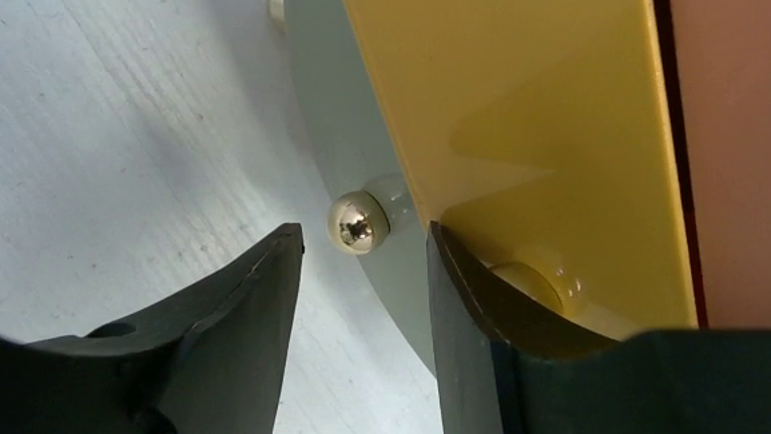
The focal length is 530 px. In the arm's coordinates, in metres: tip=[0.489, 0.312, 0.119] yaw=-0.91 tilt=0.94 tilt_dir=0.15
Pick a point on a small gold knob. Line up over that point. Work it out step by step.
Small gold knob: pixel (356, 221)
Spot straight below the gripper: (251, 195)
Gap right in the picture ≈ 0.015 m
Gap up in the picture ≈ -0.002 m
Picture right, in the arm's axes = (cos(yaw), sin(yaw)) = (cos(-0.91), sin(-0.91)) = (0.614, -0.790)
Picture up, in the arm's axes = (-sin(yaw), cos(yaw)) = (0.790, 0.614)
Move = gap right · picture right + gap up · picture up = 0.015 · (0.614, -0.790) + (-0.002) · (0.790, 0.614) = (0.008, -0.013) m
Target = tip + move = (0.489, 0.312) + (0.008, -0.013) = (0.497, 0.299) m
Length of the move = √(0.008² + (-0.013)²) = 0.015 m
Lined up already (within 0.02 m)? 0.015 < 0.02, so yes
